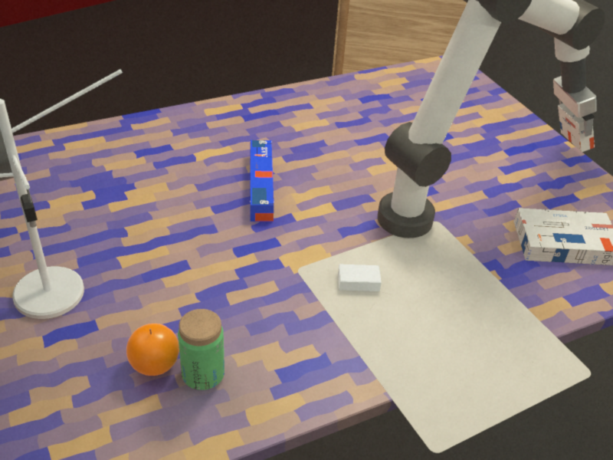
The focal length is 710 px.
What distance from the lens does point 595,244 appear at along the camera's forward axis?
4.155 feet

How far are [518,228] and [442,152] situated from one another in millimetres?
243

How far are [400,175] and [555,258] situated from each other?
12.44 inches

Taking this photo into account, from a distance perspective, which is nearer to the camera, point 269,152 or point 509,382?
point 509,382

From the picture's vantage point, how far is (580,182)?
4.799 feet

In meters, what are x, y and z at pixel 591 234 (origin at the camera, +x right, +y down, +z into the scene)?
(0.514, 0.008, 1.288)

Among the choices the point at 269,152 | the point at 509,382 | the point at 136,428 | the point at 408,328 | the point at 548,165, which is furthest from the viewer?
the point at 548,165

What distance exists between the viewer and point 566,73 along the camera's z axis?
4.496 feet

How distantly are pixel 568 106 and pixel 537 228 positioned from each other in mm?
294

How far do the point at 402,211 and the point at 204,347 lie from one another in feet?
1.602

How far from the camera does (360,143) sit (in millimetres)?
1524

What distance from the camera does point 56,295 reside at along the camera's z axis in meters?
1.132

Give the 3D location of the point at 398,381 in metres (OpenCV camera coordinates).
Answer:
(0.137, 0.225, 1.061)

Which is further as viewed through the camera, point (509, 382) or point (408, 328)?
point (408, 328)

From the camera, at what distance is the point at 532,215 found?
4.330 feet

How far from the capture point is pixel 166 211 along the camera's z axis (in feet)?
4.340

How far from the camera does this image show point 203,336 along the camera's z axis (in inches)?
37.75

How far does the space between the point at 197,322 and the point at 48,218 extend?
0.468 meters

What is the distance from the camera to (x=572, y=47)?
4.259 ft

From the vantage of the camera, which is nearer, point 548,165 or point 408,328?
point 408,328

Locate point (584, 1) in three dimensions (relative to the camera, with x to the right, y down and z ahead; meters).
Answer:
(0.498, -0.409, 1.280)

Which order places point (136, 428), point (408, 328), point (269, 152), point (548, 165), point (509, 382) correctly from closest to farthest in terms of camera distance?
point (136, 428) → point (509, 382) → point (408, 328) → point (269, 152) → point (548, 165)

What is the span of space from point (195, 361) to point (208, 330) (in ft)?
0.164
